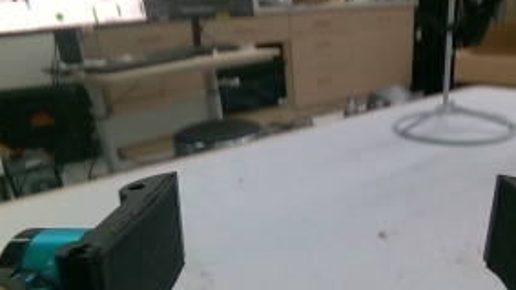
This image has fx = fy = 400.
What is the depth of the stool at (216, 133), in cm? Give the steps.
Real size ≈ 28.4 cm
Opposite edges: (175, 142), (257, 126)
Size in the image = √((257 - 175)² + (142 - 126)²) = 84 px
Depth = focal length × real size / size in the image = 400 × 28.4 / 84 = 135.2 cm
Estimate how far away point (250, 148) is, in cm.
45.3
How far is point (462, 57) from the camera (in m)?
2.112
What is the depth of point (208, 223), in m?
0.292
